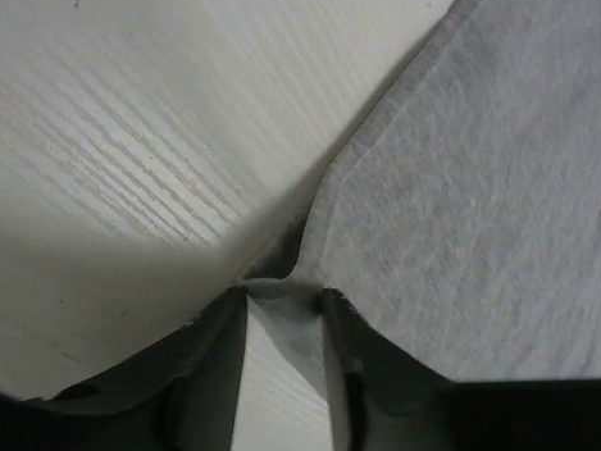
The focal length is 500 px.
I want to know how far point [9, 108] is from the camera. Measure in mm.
The depth is 104 millimetres.
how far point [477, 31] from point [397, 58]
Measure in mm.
Around 49 millimetres, point to point.
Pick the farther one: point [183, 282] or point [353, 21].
Probably point [353, 21].
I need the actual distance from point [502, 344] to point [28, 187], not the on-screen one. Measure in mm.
Somewhere around 245 millimetres.
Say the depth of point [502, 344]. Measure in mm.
269 millimetres.
